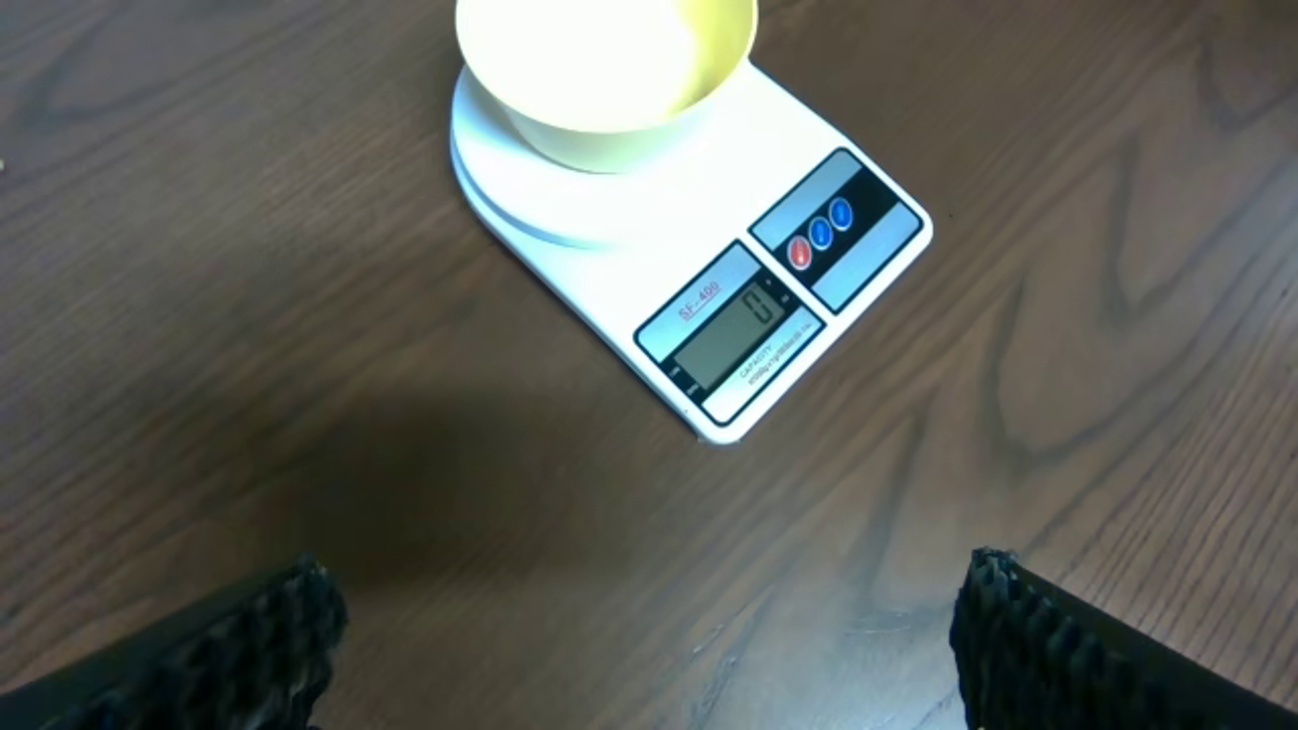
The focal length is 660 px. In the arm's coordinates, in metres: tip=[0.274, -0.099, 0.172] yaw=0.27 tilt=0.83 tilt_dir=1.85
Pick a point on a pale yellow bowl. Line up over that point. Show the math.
Pale yellow bowl: at (601, 71)
Where the gripper would land: (650, 615)
Gap right in the picture ≈ -0.024 m
Gap up in the picture ≈ 0.225 m
Picture right, in the arm's axes = (cos(yaw), sin(yaw)) = (cos(0.27), sin(0.27)) = (0.964, 0.267)
Picture up, in the arm's axes = (-sin(yaw), cos(yaw)) = (-0.267, 0.964)
Move = gap right * picture right + gap up * picture up = -0.024 * (0.964, 0.267) + 0.225 * (-0.267, 0.964) = (-0.083, 0.210) m
Goal = tip + move = (0.274, -0.099) + (-0.083, 0.210) = (0.191, 0.111) m
Distance to move = sqrt((-0.083)^2 + 0.210^2) = 0.226 m
Already lined up (within 0.02 m)? 0.226 >= 0.02, so no
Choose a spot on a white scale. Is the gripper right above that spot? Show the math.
White scale: at (718, 254)
Where the gripper would land: (650, 615)
Gap right in the picture ≈ 0.029 m
Gap up in the picture ≈ 0.149 m
Picture right, in the arm's axes = (cos(yaw), sin(yaw)) = (cos(0.27), sin(0.27)) = (0.964, 0.267)
Picture up, in the arm's axes = (-sin(yaw), cos(yaw)) = (-0.267, 0.964)
Move = gap right * picture right + gap up * picture up = 0.029 * (0.964, 0.267) + 0.149 * (-0.267, 0.964) = (-0.012, 0.151) m
Goal = tip + move = (0.274, -0.099) + (-0.012, 0.151) = (0.262, 0.052) m
Distance to move = sqrt((-0.012)^2 + 0.151^2) = 0.151 m
Lined up (within 0.02 m)? 0.151 >= 0.02, so no
